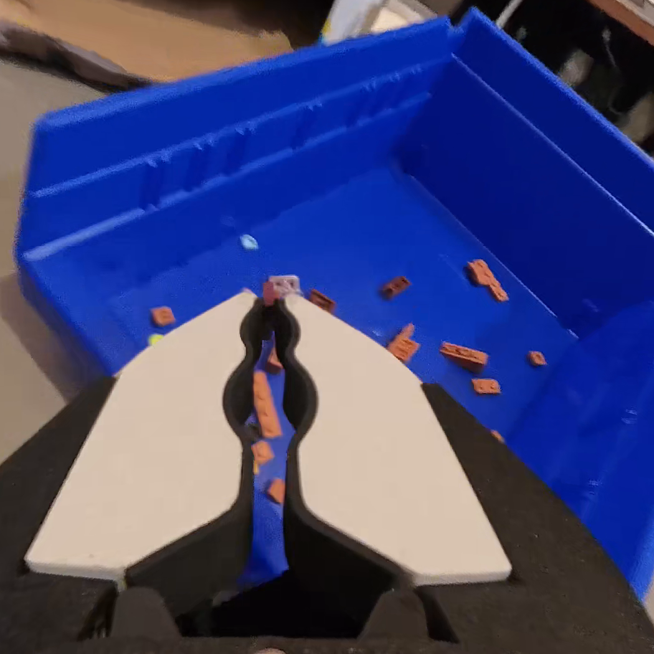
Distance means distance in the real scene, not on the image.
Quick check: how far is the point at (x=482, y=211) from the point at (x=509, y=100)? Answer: 7.0 cm
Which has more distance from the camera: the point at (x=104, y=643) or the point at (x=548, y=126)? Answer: the point at (x=548, y=126)
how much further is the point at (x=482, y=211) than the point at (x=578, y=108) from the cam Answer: 5.5 cm
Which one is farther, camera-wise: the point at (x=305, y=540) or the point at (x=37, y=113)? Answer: the point at (x=37, y=113)
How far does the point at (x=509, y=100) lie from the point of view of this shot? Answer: 32.2 cm
